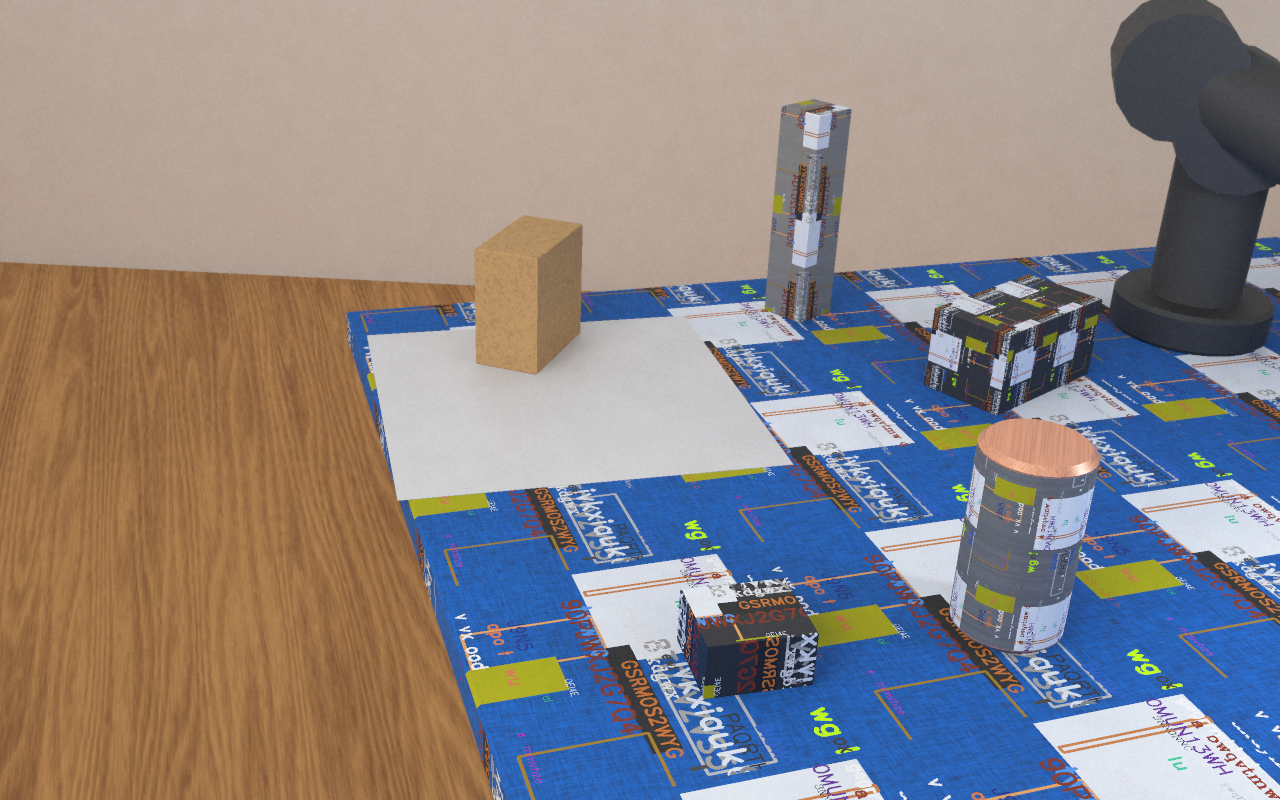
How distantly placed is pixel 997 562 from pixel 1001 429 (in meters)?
0.074

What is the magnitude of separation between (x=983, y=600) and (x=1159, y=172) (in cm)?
284.2

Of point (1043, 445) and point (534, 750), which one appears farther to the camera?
point (1043, 445)

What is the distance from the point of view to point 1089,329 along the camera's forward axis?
1.103 meters

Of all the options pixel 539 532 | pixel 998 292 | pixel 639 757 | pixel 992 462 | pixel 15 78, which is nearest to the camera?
pixel 639 757

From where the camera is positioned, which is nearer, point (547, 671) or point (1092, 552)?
point (547, 671)

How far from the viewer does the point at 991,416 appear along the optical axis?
105.1cm

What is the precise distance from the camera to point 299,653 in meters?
2.071

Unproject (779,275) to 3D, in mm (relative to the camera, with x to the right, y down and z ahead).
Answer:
(125, -112, 1207)

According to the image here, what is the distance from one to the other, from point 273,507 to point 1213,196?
5.872 ft

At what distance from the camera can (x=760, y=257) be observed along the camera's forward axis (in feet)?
11.275

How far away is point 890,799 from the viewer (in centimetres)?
66.0

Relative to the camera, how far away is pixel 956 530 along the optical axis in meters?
0.893

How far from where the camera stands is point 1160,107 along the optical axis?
1109 millimetres

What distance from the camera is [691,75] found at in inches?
127.65

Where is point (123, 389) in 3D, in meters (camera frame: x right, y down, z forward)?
(-1.101, -0.022, 2.871)

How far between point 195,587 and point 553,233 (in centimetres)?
137.7
